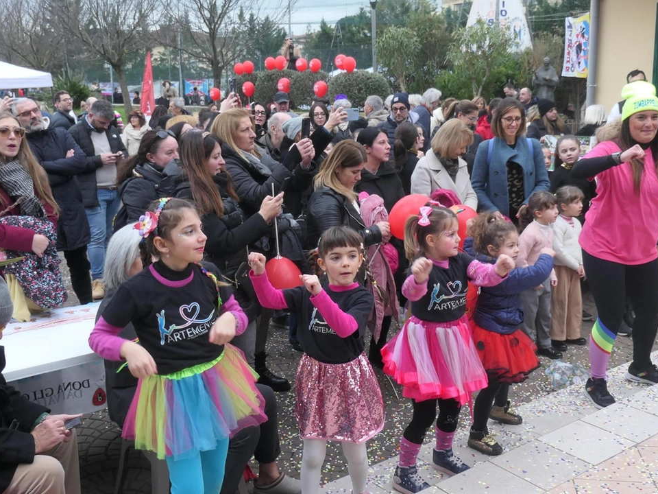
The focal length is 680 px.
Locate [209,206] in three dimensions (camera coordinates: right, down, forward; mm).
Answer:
(-702, -240, 4062)

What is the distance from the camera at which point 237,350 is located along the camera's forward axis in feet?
10.8

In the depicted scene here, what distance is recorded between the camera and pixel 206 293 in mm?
3093

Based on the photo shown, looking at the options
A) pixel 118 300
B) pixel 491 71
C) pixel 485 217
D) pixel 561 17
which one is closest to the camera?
pixel 118 300

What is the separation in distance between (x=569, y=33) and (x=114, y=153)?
8663 mm

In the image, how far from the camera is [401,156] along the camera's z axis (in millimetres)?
6145

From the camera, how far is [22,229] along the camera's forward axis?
4.25 metres

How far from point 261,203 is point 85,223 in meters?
2.43

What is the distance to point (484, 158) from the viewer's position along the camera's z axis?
5.76 m

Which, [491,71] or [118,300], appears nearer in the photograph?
[118,300]

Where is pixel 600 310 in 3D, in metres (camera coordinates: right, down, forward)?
(1.82, 0.42, 4.51)

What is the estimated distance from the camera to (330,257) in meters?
3.38

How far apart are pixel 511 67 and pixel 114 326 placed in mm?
19321

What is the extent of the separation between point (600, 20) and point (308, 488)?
9.53m

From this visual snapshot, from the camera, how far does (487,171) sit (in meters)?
5.77

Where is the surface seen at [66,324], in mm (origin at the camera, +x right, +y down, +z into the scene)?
(-1478, 438, 3923)

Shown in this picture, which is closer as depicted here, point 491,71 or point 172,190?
point 172,190

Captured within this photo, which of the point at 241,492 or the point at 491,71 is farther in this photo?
the point at 491,71

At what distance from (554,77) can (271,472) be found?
13.7 m

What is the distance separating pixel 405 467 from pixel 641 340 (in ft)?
6.96

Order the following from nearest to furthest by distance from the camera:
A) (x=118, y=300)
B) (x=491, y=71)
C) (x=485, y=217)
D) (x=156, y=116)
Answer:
(x=118, y=300) → (x=485, y=217) → (x=156, y=116) → (x=491, y=71)

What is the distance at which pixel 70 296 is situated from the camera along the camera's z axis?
7.49m

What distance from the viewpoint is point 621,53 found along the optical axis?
33.6 ft
